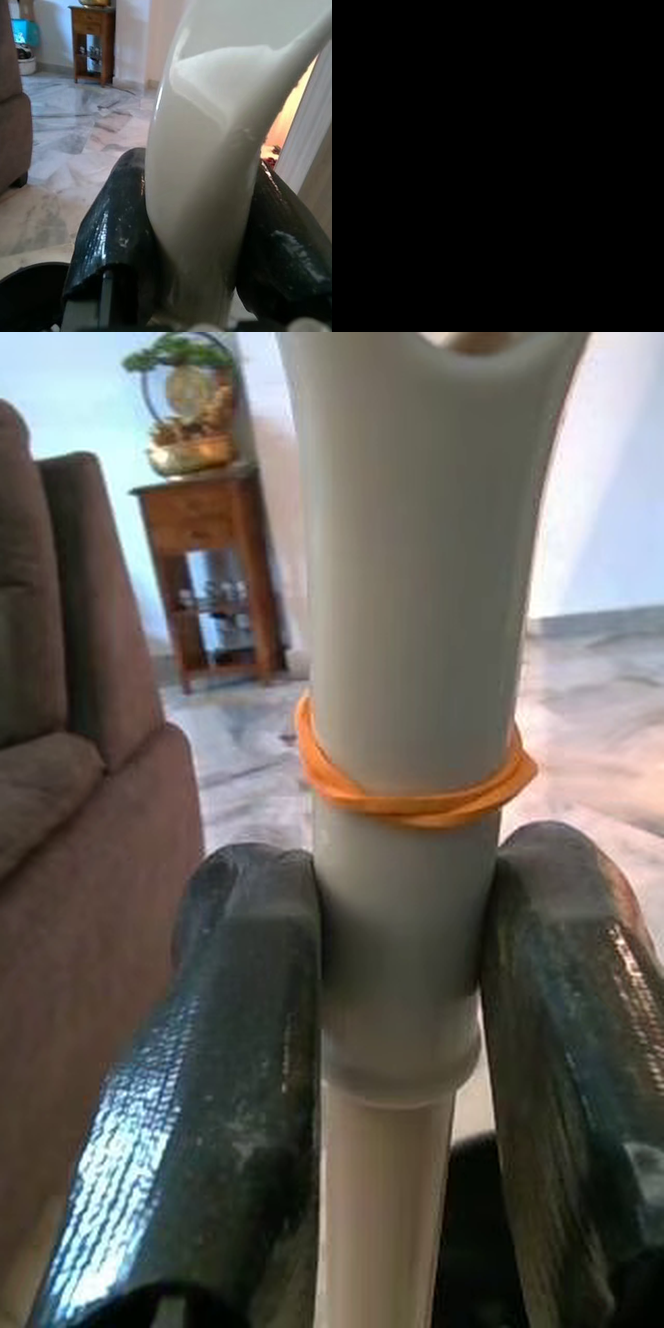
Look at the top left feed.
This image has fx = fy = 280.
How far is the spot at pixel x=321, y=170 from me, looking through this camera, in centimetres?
90.3 cm
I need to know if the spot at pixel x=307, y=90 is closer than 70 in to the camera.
Yes
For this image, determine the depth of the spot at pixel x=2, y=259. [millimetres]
963 mm
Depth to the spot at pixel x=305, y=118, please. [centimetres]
112.4 cm
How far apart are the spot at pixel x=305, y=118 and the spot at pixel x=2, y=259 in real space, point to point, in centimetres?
124.3 cm
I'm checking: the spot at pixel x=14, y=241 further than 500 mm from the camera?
Yes
